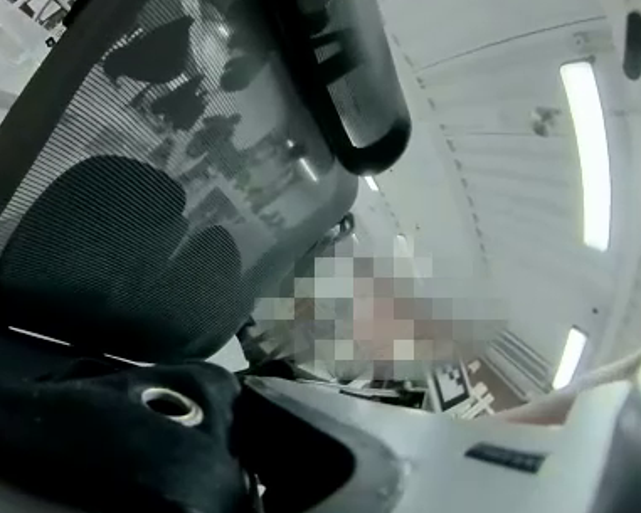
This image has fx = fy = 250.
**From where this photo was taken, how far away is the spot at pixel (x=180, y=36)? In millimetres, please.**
168 mm

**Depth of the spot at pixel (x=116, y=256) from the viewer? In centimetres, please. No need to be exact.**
22 cm

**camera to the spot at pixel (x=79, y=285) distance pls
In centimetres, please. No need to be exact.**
19 cm

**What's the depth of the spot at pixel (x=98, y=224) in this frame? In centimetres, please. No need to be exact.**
18 cm

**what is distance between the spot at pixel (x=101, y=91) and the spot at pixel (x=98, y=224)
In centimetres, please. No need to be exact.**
13 cm

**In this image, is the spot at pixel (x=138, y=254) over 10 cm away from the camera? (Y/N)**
Y

